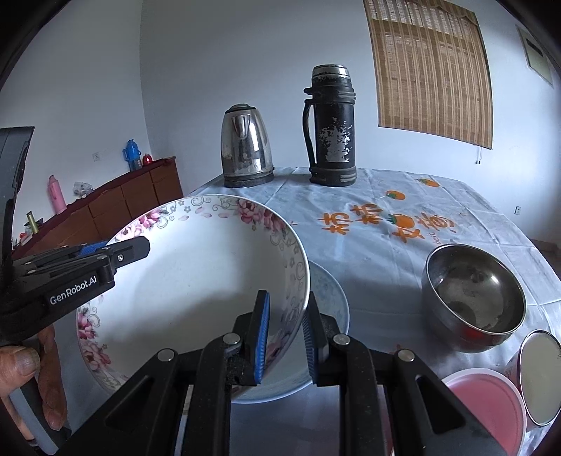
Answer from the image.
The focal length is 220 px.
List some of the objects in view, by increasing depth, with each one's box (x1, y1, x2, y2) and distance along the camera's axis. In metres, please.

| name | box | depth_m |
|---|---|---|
| black thermos | [303, 65, 356, 187] | 0.416 |
| stainless steel electric kettle | [221, 103, 274, 188] | 0.582 |
| blue thermos jug | [123, 139, 142, 171] | 1.851 |

